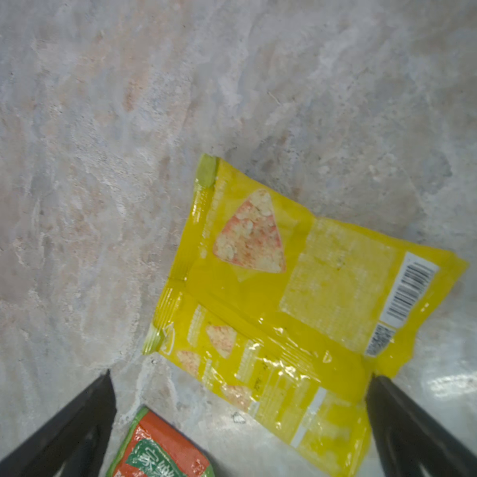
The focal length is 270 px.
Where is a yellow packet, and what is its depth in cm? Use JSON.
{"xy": [298, 300], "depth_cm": 13.1}
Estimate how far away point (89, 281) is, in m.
0.231
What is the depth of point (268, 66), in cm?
16.7
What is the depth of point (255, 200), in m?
0.141
